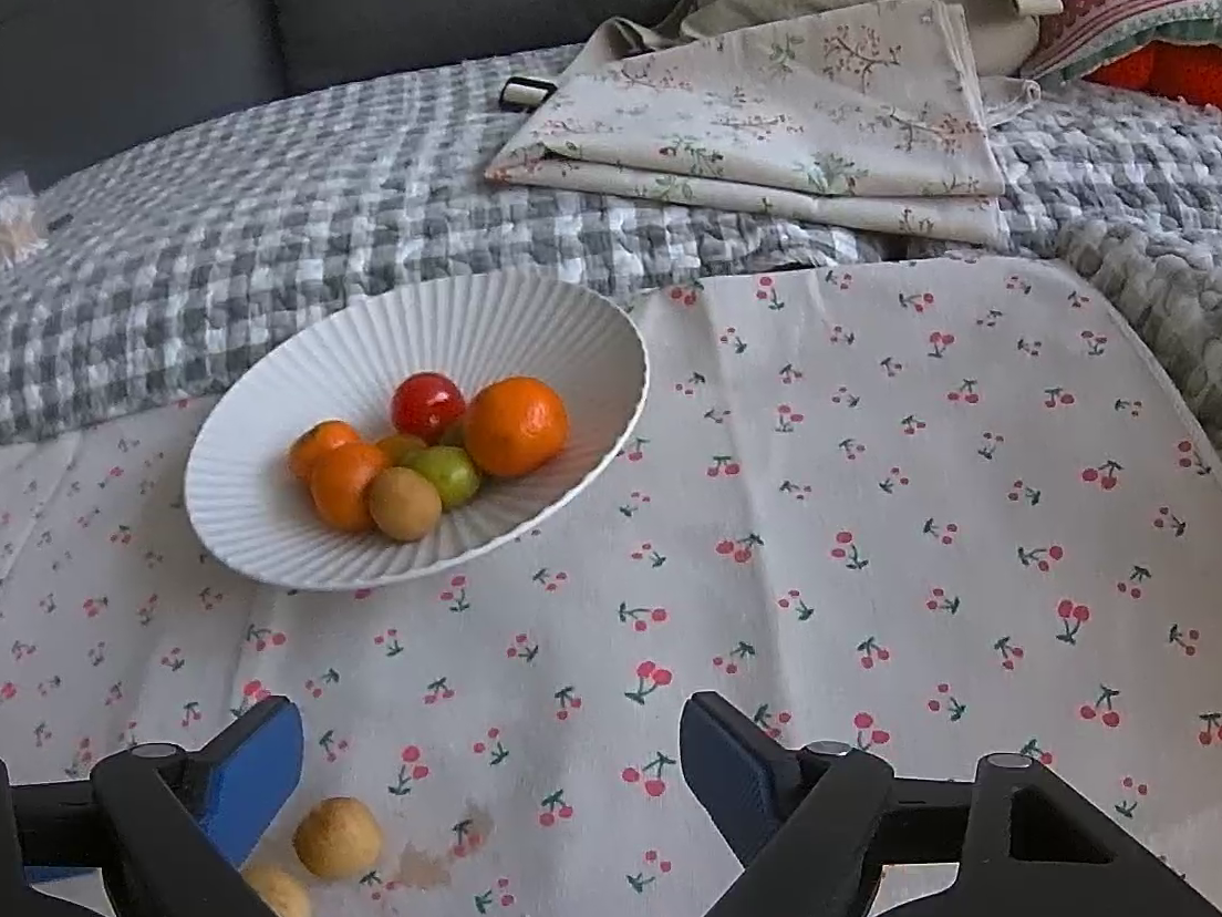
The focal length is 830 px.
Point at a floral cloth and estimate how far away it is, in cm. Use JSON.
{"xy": [838, 117], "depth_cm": 45.3}
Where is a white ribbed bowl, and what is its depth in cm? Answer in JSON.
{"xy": [469, 327], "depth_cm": 41.9}
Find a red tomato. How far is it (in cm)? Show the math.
Location: (426, 402)
Edge pixels: (400, 432), (450, 380)
Apparent span = sqrt((450 - 400)**2 + (432 - 380)**2) = 72 px
Actual span ~ 3.3 cm
Depth = focal length * actual span / apparent span = 830 * 3.3 / 72 = 38.0 cm
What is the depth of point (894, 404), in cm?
33.2
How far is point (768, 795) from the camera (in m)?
0.094
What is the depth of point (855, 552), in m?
0.288
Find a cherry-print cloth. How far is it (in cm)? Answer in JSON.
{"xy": [919, 512], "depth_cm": 28.9}
